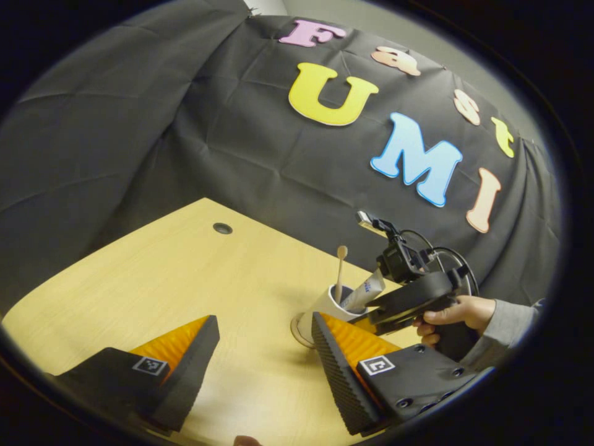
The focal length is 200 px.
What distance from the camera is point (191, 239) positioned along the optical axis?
0.443 m

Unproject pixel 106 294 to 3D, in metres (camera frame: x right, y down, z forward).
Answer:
(-0.294, 0.130, 0.182)

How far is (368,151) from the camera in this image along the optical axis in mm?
756

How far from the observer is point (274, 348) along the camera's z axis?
0.261 m

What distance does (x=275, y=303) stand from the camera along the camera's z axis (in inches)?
14.78

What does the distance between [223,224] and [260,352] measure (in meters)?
0.467

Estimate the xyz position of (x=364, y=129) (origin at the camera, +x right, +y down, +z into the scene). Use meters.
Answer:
(0.303, -0.451, 0.731)

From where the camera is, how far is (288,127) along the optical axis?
2.488 feet

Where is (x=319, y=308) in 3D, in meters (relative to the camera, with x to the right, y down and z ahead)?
(0.045, 0.171, 0.321)

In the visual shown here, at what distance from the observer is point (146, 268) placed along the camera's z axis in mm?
285

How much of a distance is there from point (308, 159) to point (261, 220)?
0.364m

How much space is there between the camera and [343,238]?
2.833 ft

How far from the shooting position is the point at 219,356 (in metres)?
0.203

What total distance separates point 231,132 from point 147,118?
16.85 inches

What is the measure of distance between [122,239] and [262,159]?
25.66 inches

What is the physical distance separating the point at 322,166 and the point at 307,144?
0.124m

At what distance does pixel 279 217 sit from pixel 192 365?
2.631ft

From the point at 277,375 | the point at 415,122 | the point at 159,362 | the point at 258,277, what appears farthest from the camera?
the point at 415,122

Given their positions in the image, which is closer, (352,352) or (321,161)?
(352,352)

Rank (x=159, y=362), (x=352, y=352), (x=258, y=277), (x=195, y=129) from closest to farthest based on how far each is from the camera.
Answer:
(x=159, y=362) < (x=352, y=352) < (x=258, y=277) < (x=195, y=129)

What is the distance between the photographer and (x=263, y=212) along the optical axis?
2.825 ft
